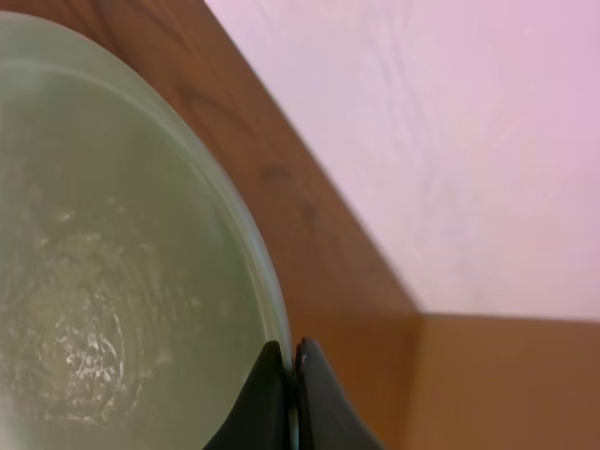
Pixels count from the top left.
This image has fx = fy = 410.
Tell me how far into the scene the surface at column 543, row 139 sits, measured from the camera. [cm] about 45.4 cm
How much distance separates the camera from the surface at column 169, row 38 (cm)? about 37.8 cm
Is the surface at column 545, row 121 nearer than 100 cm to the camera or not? yes
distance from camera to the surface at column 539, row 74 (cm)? about 39.6 cm
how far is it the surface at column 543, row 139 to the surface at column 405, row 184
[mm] about 175 mm
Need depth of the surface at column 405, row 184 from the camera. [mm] about 578 mm
